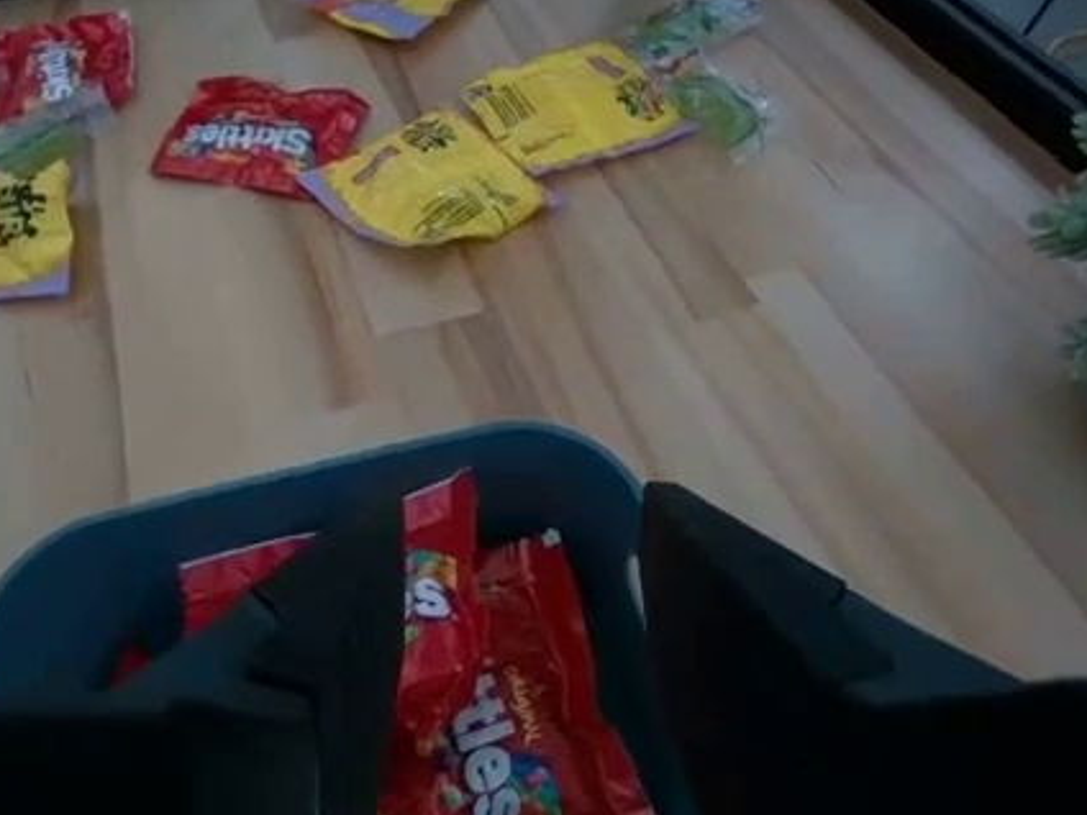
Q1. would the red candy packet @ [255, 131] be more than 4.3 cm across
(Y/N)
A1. Y.

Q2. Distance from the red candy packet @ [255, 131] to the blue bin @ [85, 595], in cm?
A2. Somewhere around 22.6 cm.

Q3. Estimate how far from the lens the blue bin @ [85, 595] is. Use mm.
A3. 204 mm, roughly.

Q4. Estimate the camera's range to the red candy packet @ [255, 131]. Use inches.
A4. The red candy packet @ [255, 131] sits about 14.3 in away.

